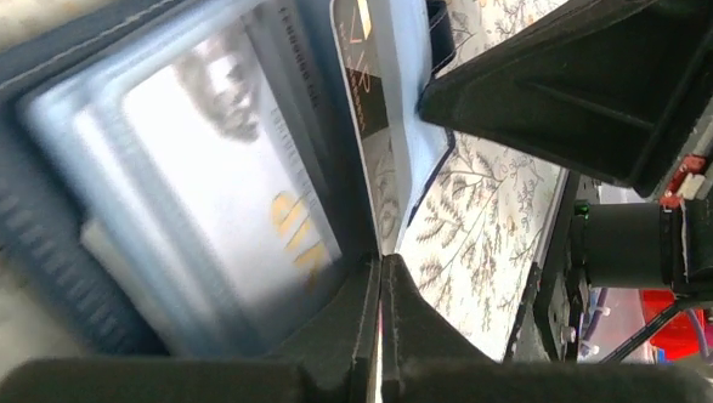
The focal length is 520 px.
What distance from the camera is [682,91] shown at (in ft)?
0.53

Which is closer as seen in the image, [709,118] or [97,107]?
[97,107]

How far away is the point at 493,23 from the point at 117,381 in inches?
11.34

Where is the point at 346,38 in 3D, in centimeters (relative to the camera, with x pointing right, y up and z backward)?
(-0.2, 3.9, -12.5)

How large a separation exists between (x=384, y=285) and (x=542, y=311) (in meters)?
0.23

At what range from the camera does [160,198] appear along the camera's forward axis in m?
0.09

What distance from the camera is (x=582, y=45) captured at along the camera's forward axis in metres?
0.17

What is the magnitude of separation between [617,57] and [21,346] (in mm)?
178

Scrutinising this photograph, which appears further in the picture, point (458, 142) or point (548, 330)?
point (548, 330)

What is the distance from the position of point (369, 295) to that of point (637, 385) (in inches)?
3.05

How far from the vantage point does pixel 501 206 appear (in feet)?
0.92

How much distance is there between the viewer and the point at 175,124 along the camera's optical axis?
0.09m

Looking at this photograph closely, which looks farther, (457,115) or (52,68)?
(457,115)

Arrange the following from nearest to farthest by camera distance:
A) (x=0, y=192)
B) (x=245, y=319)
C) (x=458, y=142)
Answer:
(x=0, y=192) < (x=245, y=319) < (x=458, y=142)

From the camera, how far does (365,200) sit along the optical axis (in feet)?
0.48

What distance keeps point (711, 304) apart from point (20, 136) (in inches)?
14.26

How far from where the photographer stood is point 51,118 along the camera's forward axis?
7.8 centimetres

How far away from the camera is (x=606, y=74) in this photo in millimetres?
172

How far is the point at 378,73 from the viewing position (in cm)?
14.5

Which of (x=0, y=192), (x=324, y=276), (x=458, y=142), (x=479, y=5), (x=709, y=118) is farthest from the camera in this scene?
(x=479, y=5)

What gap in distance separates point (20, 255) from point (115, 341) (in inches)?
0.86

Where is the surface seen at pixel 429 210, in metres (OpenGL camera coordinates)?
(0.030, -0.004, -0.209)

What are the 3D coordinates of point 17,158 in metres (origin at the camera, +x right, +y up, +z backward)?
(-0.050, 0.006, -0.080)
